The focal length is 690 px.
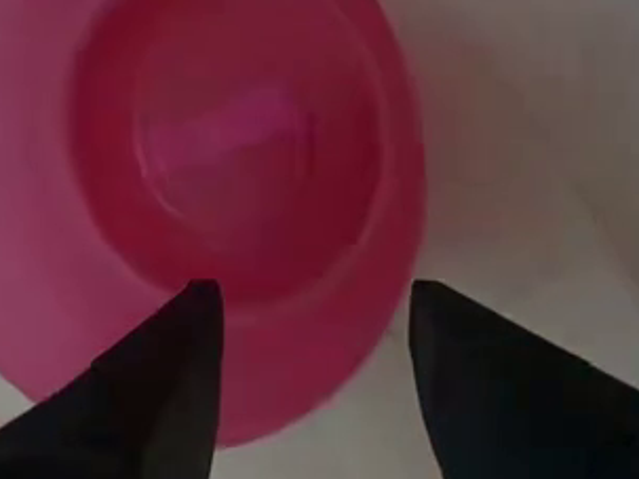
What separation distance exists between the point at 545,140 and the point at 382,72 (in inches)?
1.48

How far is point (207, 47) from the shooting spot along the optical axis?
6.36 inches

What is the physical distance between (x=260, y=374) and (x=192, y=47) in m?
0.082

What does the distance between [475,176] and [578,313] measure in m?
0.037

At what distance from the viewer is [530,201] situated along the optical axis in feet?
0.499

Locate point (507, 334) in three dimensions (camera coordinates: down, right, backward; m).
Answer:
(0.011, 0.023, -0.087)

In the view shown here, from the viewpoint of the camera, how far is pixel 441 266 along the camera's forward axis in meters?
0.162

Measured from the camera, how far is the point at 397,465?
0.586 ft

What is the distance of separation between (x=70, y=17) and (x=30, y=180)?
0.139 feet

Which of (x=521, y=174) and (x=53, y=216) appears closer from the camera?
(x=521, y=174)

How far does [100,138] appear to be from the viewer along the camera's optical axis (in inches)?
6.85

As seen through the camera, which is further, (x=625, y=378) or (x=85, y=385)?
(x=625, y=378)

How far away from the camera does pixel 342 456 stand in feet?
0.599

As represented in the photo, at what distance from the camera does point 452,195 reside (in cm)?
15.7

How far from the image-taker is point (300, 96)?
158mm

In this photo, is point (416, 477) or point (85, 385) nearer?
point (85, 385)

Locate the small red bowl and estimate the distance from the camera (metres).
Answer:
(155, 123), 0.171 metres

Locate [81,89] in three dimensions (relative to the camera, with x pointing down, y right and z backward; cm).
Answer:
(-3.8, -6.1, -16.9)
